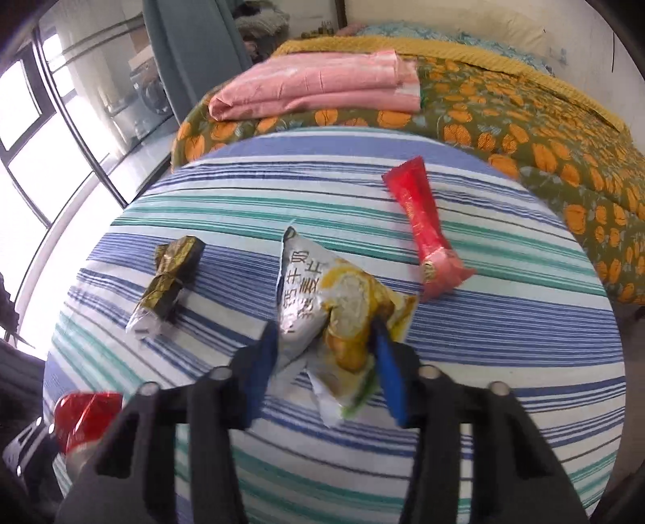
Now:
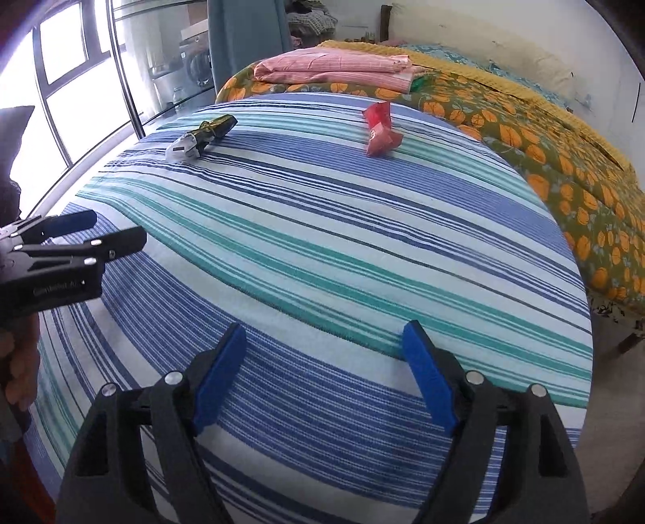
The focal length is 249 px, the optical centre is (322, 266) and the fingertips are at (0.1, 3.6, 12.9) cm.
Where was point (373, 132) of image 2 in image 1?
[428, 258]
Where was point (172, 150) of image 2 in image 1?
[134, 331]
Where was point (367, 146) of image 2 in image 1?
[416, 275]
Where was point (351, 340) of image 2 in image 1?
out of view
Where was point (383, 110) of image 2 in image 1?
[423, 187]
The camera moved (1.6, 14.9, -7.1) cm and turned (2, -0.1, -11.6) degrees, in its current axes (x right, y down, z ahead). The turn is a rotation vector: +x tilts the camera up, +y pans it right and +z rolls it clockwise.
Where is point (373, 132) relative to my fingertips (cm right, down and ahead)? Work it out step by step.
Match in image 1: (428, 258)
Lens distortion: too large to triangulate
Depth by eye ≈ 21.7 cm
Right of the camera ≈ 5.0 cm
Down from the camera ≈ -13.3 cm
From the fingertips = (right, down, depth) - fingertips = (5.0, -13.3, 21.7) - (0.1, 3.6, 12.9) = (4.9, -16.9, 8.8) cm
Between the fingers? no
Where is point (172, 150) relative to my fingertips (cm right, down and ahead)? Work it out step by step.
Match in image 1: (134, 331)
Lens distortion: too large to triangulate
Depth by eye ≈ 21.1 cm
Right of the camera ≈ -16.2 cm
Down from the camera ≈ -12.6 cm
From the fingertips = (right, down, depth) - fingertips = (-16.2, -12.6, 21.1) - (0.1, 3.6, 12.9) = (-16.3, -16.2, 8.2) cm
Between the fingers? no
